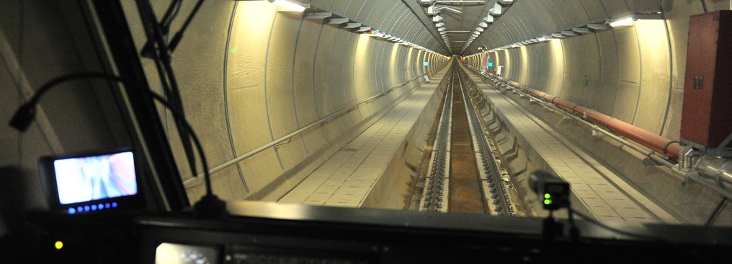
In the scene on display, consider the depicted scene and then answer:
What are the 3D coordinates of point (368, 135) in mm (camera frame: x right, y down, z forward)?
(64, 103, 18242)

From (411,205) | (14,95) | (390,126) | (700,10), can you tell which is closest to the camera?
(14,95)

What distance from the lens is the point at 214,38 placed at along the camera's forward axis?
25.9 ft

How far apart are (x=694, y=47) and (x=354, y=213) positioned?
574cm

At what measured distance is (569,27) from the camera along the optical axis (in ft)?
56.5

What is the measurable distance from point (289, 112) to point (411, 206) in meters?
3.56

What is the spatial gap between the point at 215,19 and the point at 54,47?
3.69m

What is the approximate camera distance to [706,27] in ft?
24.3

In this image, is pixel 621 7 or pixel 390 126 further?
pixel 390 126

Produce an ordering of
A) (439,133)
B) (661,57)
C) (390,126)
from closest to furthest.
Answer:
(661,57) → (390,126) → (439,133)

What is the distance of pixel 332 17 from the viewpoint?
13.1 m

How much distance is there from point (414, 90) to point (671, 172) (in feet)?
103

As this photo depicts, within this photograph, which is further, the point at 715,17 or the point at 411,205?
the point at 411,205

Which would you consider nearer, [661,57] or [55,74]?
[55,74]

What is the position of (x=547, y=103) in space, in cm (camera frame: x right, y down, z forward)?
(552, -86, 2135)

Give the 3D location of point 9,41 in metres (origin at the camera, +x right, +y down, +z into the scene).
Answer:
(-2.01, -0.51, 3.89)

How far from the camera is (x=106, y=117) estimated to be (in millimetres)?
4438

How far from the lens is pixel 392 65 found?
30604 millimetres

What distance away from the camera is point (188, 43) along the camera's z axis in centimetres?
714

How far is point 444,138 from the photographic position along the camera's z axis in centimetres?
2357

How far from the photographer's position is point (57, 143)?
4184mm

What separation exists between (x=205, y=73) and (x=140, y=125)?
12.0 ft

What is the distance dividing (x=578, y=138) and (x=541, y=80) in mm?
9696
